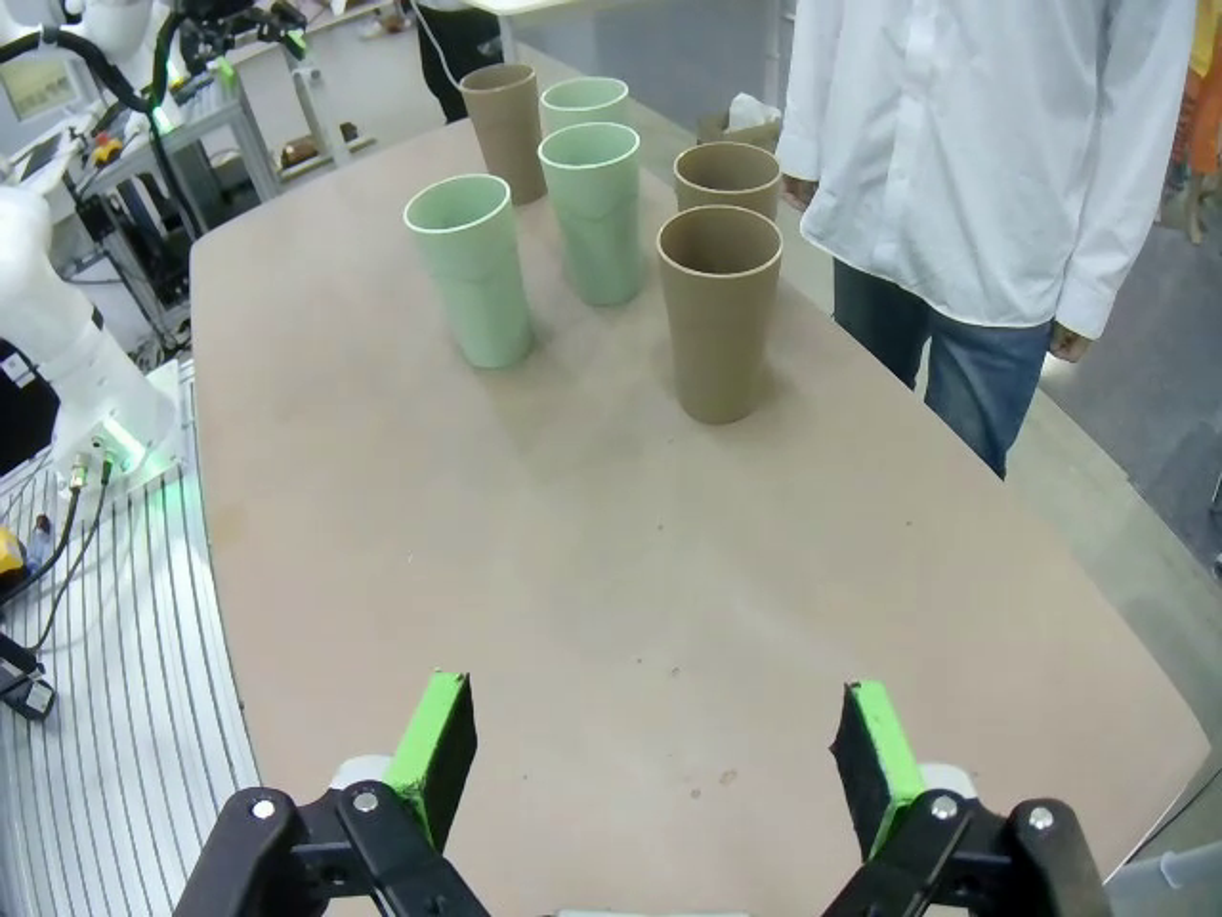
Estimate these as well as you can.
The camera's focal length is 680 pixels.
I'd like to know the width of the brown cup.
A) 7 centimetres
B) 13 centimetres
A
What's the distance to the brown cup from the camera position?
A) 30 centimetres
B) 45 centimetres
B
